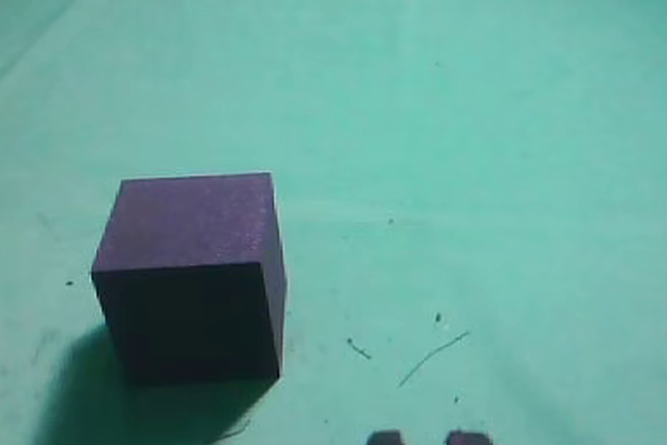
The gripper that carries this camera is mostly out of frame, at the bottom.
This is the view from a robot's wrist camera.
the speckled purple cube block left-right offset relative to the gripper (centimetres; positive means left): +7.4
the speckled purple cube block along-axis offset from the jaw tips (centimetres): 15.4
